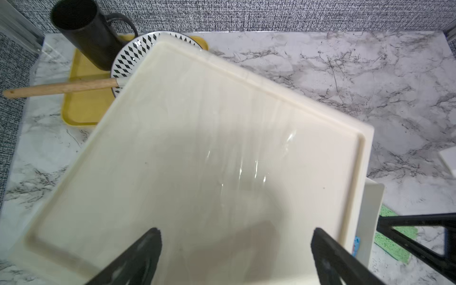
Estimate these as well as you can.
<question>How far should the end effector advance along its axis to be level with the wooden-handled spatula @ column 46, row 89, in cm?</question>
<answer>The wooden-handled spatula @ column 46, row 89: 23.2 centimetres.</answer>
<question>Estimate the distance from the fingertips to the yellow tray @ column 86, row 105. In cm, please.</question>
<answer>Roughly 41.7 centimetres.</answer>
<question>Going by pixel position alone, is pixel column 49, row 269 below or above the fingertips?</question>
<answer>Pixel column 49, row 269 appears below the fingertips in the photo.</answer>
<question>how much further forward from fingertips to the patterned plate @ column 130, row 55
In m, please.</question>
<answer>Roughly 0.327 metres.</answer>
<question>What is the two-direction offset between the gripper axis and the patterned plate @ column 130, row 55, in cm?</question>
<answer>Move 22.1 centimetres left and 9.4 centimetres up.</answer>
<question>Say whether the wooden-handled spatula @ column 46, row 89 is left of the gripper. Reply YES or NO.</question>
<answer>YES.</answer>
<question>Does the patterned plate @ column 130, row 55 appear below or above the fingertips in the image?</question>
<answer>The patterned plate @ column 130, row 55 appears above the fingertips in the image.</answer>
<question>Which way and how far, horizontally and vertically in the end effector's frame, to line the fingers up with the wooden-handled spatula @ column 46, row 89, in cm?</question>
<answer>You'd move 33.1 centimetres left and 4.3 centimetres up.</answer>
